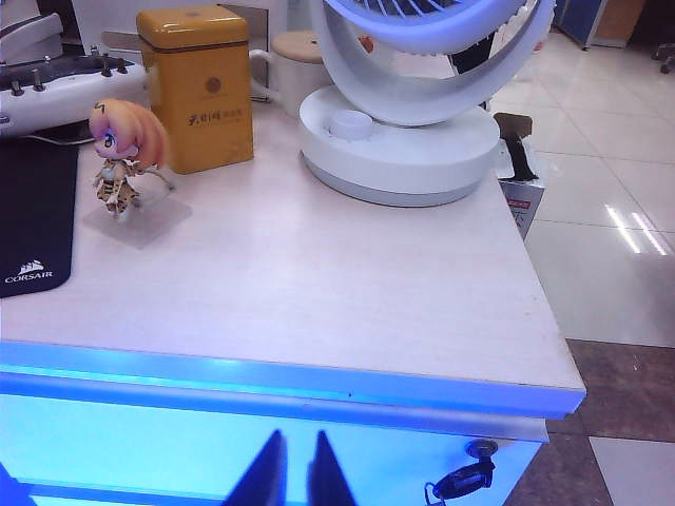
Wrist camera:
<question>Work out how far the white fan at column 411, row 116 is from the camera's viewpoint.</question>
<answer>roughly 45.6 centimeters</answer>
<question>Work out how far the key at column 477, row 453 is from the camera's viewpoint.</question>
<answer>roughly 34.7 centimeters</answer>
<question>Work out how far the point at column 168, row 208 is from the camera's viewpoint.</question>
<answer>roughly 41.7 centimeters</answer>
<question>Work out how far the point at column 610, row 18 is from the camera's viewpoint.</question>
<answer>roughly 381.2 centimeters</answer>
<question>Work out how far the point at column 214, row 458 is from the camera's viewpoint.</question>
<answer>roughly 37.3 centimeters</answer>
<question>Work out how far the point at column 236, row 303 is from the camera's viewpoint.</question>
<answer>roughly 33.5 centimeters</answer>
